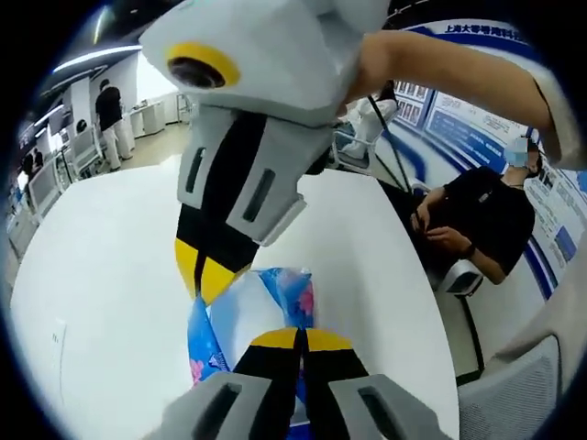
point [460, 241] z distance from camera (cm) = 51.6
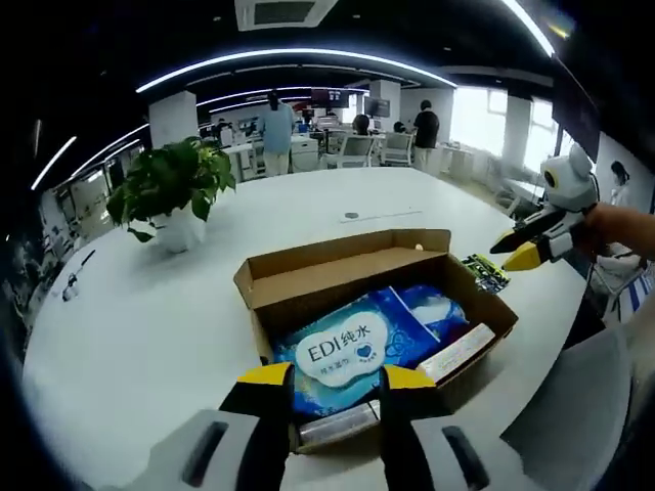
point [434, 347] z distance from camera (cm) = 21.1
